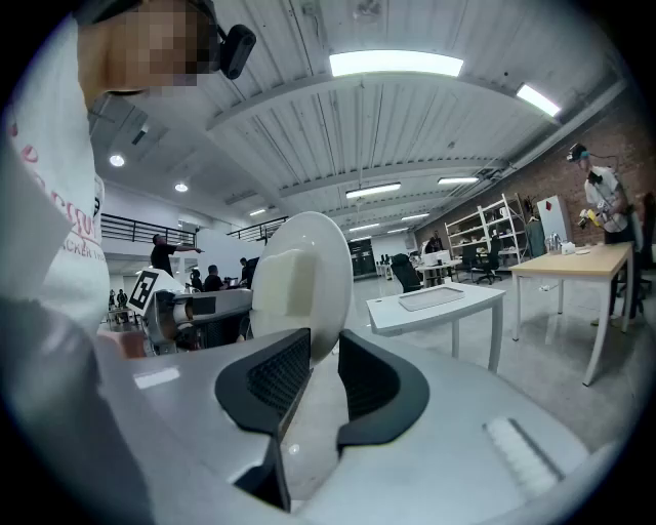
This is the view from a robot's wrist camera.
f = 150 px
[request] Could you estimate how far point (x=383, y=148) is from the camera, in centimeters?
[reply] 198 cm
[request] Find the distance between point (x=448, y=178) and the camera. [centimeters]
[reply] 242 cm
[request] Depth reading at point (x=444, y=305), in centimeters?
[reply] 64 cm
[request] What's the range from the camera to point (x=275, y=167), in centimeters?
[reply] 209 cm
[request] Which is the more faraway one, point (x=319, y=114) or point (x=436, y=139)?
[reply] point (x=436, y=139)
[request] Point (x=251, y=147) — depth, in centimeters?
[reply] 157 cm
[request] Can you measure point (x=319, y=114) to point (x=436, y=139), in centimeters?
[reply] 183 cm
